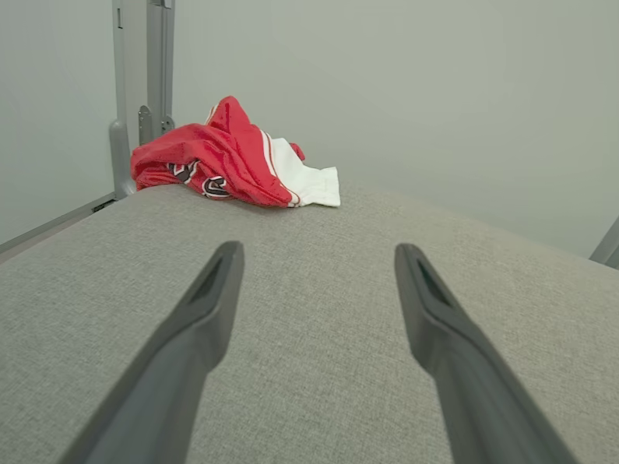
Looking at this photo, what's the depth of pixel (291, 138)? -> Depth: 33.1 inches.
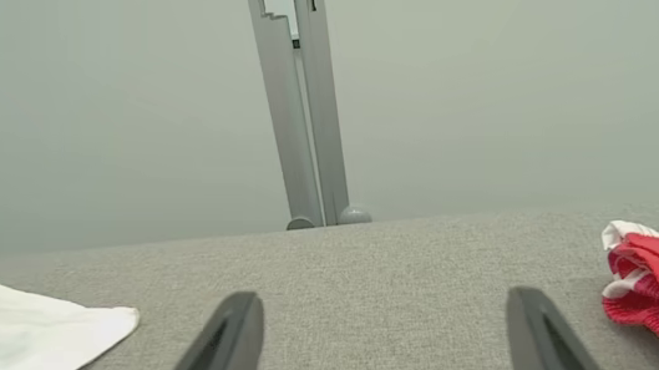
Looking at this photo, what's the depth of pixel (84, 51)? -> Depth: 27.2 inches.
